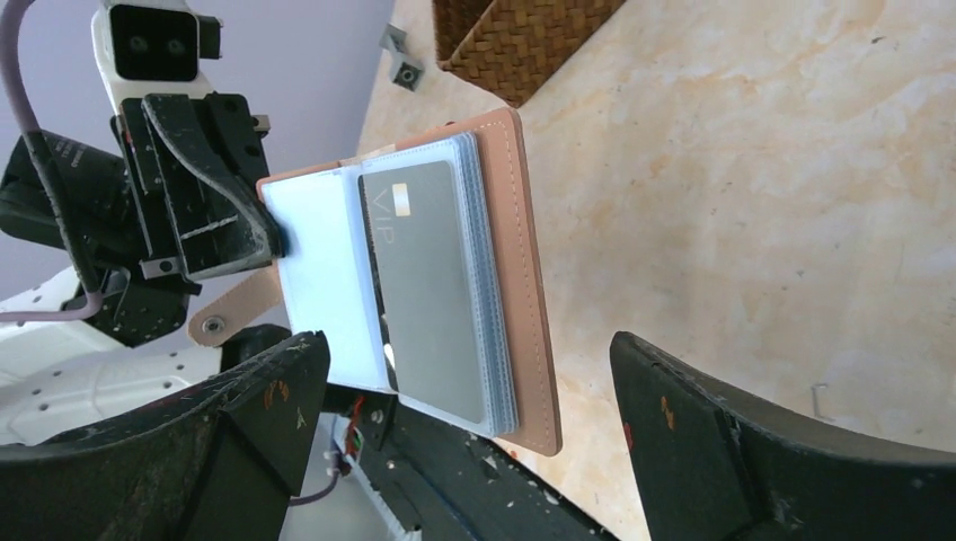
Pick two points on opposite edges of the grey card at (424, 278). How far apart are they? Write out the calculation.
Actual size: about 8.5 cm
Endpoints: (403, 168), (450, 412)
Size in pixels = sqrt((450 - 403)^2 + (412 - 168)^2) = 248 px
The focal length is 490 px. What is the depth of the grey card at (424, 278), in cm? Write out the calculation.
Depth = focal length * actual size / size in pixels = 490 * 8.5 / 248 = 16.8 cm
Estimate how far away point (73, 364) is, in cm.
45.5
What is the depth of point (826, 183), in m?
0.21
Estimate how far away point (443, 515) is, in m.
0.39
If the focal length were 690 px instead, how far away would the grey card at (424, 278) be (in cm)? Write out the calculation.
Depth = focal length * actual size / size in pixels = 690 * 8.5 / 248 = 23.6 cm
